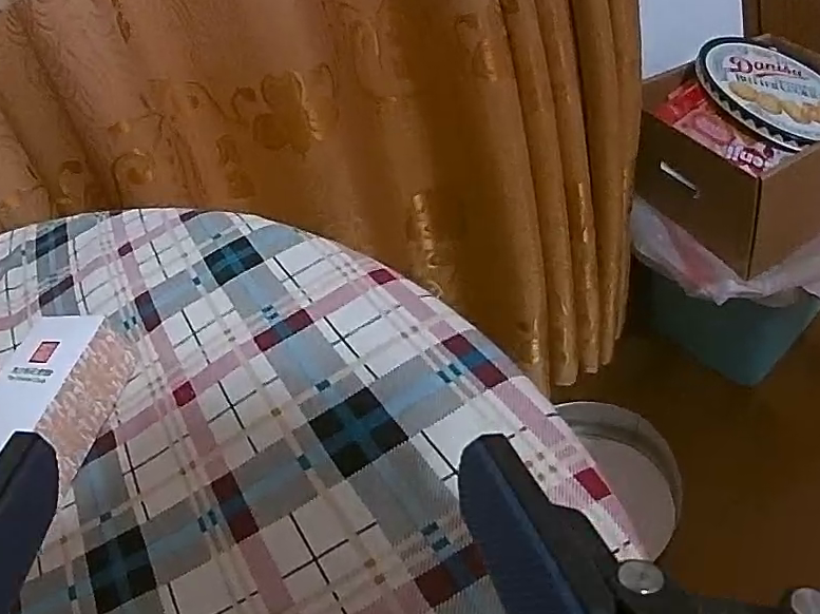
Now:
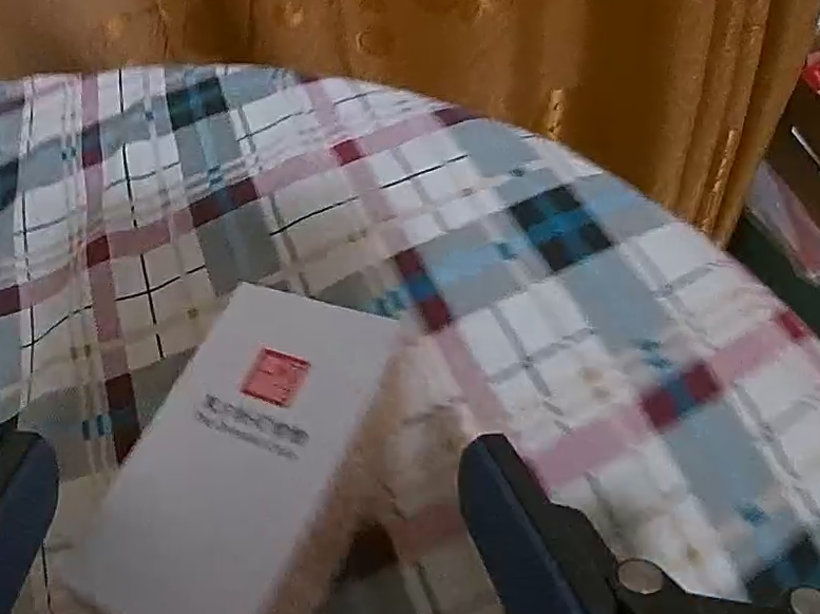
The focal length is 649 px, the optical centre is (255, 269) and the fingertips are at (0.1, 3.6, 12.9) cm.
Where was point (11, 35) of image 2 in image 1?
out of view
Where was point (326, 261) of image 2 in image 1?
[102, 309]
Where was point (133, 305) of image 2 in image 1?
[6, 354]
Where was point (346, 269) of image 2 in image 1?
[110, 311]
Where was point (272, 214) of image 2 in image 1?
[79, 291]
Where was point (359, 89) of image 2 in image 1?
[141, 213]
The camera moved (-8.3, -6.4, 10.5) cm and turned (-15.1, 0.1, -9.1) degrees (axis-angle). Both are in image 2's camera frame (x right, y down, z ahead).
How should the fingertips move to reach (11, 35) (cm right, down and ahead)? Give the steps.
Match in image 1: out of view, so can't triangulate
Estimated depth ≈ 29.6 cm
Right of the camera ≈ -12.3 cm
Down from the camera ≈ -11.8 cm
Offset = (right, down, depth) − fingertips = (-12.3, -11.8, 29.6) − (0.1, 3.6, 12.9) = (-12.4, -15.4, 16.7) cm
If I closed now, would that point be between the fingertips? no
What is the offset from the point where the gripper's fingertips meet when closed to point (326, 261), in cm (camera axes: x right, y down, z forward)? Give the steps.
Match in image 1: (102, 309)
Lens distortion: small
Without the rotation = (102, 309) rotated by (15.1, -0.1, 9.1) degrees = (106, 111)
Disparity in x = 106 − 326 = -220 px
Pixels from centre = 106 − 255 = -149 px
Depth = (focal length × move right − pixels from centre × move ahead) / disparity = (649 × (-8.3) − (-149) × 10.5) / (-220) = (-5386.7 − (-1564.5)) / (-220) = -3822.2 / (-220) = 17.4 cm
Right of the camera = (x − centre x) × depth / focal length = (326 − 255) × 17.4 / 649 = 1.9 cm
Down from the camera = (y − centre y) × depth / focal length = (261 − 269) × 17.4 / 649 = -0.2 cm
Offset = (right, down, depth) − fingertips = (1.9, -0.2, 17.4) − (0.1, 3.6, 12.9) = (1.8, -3.8, 4.5) cm
If I closed now, would that point be between the fingertips? no
